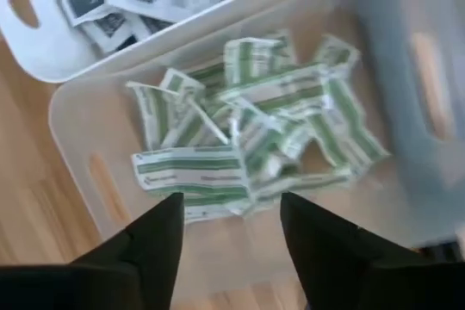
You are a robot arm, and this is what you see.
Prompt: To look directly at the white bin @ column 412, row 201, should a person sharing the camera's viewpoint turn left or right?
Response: right

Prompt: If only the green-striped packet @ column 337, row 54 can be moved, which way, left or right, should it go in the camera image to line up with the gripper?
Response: left

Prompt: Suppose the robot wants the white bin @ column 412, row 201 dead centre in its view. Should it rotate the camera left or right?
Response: right

